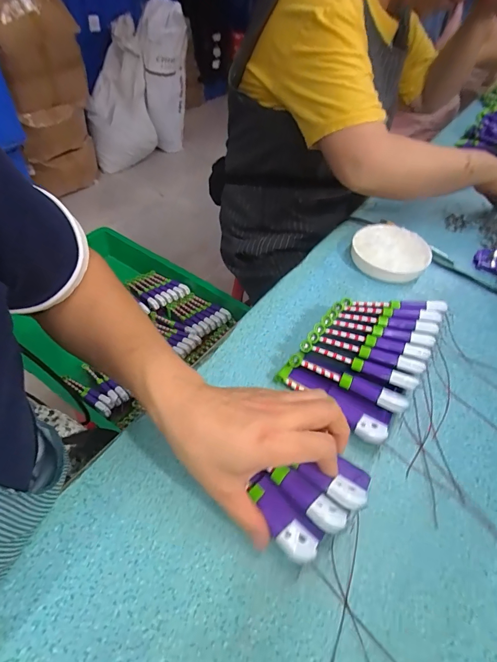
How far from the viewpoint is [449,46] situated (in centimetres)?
76.5

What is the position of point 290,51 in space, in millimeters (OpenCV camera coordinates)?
(63, -423, 547)

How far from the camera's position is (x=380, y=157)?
536mm

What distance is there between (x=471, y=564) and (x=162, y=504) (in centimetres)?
25.3

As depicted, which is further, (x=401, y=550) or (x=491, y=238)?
(x=491, y=238)

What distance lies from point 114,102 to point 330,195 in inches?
84.23

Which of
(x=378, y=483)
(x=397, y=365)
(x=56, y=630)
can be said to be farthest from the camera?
(x=397, y=365)

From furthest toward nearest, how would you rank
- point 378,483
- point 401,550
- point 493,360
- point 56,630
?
point 493,360 > point 378,483 > point 401,550 > point 56,630

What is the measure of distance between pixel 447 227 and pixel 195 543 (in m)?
0.65

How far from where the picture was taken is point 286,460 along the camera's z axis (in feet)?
0.84

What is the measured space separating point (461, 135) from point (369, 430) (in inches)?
36.20

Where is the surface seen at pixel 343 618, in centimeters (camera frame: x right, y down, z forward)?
(6.8, 20.7, 26.0)

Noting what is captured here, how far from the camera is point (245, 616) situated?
25.6cm

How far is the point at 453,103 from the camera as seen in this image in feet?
4.54

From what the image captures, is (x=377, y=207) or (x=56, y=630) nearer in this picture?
(x=56, y=630)

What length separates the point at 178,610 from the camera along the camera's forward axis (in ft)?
0.84

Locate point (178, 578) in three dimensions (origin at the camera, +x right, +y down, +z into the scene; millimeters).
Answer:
(-52, 185, 270)

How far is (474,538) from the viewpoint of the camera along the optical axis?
0.30 metres

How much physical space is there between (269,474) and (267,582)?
2.95 inches

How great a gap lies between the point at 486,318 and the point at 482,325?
0.02 metres

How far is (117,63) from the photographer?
2124 millimetres

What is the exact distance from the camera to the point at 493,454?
35.1cm

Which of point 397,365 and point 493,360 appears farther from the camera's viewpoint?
point 493,360
